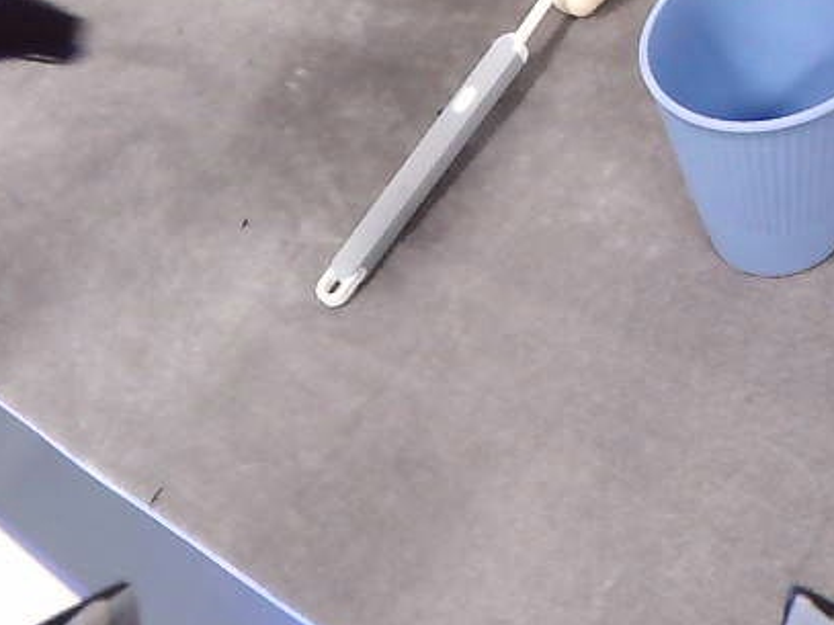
Moving the center of a region of interest from the grey handle at <486, 82> over to the cup at <769, 42>, is the horizontal move to the left or right?
Answer: Right.
After rotating the image 360 degrees, does the cup at <769, 42> appear to the left of the grey handle at <486, 82>?
Answer: No.
